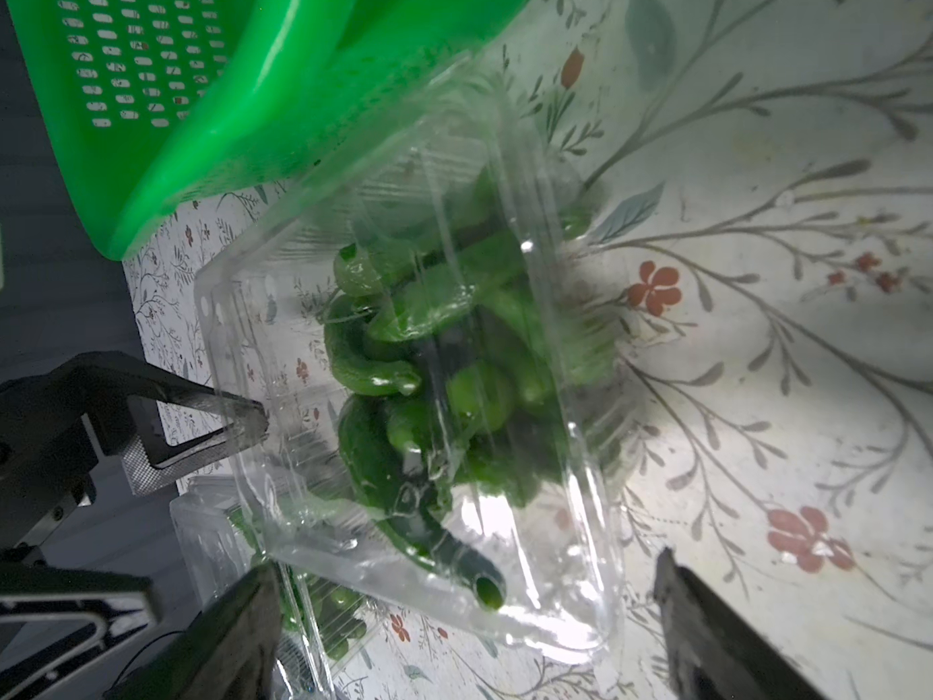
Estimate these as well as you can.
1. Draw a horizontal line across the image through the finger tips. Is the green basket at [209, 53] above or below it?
above
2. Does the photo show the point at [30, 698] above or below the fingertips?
below
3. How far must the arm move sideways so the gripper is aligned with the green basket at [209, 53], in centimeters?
left by 14.9 cm
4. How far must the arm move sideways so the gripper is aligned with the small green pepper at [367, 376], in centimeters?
left by 3.8 cm
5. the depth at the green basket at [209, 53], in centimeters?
25.1 cm
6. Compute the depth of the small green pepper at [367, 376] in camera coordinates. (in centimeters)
15.6 cm
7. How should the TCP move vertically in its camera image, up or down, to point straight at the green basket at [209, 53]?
up
